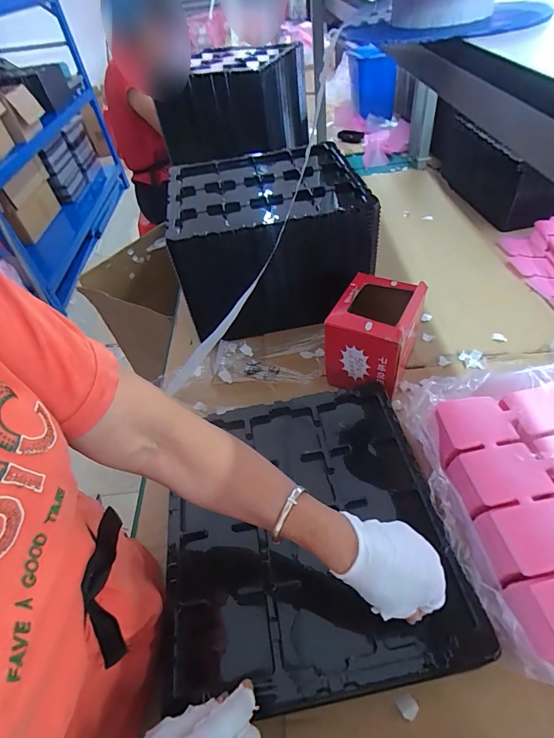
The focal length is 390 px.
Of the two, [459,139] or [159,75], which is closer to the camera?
[459,139]

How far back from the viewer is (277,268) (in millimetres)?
742

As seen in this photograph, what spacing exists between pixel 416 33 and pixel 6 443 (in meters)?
0.497

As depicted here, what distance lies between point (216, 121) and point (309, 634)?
4.206 feet

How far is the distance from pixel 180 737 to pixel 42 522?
0.654 feet

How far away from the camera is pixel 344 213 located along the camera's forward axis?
70.5 cm

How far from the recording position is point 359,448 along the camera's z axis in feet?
1.834

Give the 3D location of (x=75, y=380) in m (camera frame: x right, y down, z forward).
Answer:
(-0.142, 0.009, 0.283)

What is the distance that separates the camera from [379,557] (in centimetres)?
33.8

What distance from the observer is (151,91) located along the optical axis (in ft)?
5.514

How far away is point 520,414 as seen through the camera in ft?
1.766

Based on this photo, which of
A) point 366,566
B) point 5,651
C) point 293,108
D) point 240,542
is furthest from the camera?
point 293,108

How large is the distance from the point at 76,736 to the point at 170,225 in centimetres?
68.0

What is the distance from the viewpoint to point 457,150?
1.227 m

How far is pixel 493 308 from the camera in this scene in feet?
2.841

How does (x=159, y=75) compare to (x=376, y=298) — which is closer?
(x=376, y=298)

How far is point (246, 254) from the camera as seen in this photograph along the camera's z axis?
683mm

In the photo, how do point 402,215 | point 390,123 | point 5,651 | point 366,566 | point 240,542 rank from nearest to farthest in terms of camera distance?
1. point 5,651
2. point 366,566
3. point 240,542
4. point 402,215
5. point 390,123

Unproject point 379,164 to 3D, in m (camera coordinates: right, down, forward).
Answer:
(0.372, -0.736, 1.442)

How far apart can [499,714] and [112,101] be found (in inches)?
87.42

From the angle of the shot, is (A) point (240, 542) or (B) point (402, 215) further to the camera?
(B) point (402, 215)

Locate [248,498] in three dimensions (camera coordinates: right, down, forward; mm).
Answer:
(-25, 116, 344)

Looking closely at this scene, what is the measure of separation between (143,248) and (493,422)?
1216mm
